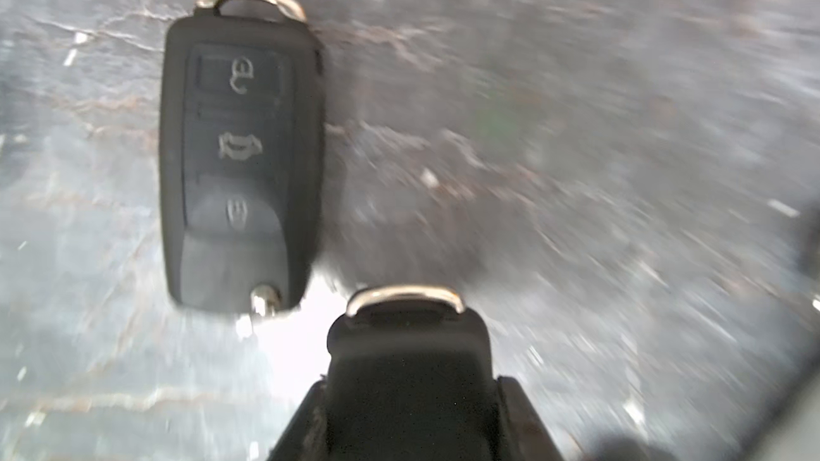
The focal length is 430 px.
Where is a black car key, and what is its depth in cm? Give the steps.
Position in the image: (240, 120)
Edge pixels: (159, 150), (323, 150)
Apparent span = 323 - 159 = 164 px
True span: about 3.4 cm
Distance from the camera = focal length * true span / apparent span = 430 * 3.4 / 164 = 8.9 cm
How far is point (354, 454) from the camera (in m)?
0.08
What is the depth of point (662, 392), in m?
0.13
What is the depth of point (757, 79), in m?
0.11
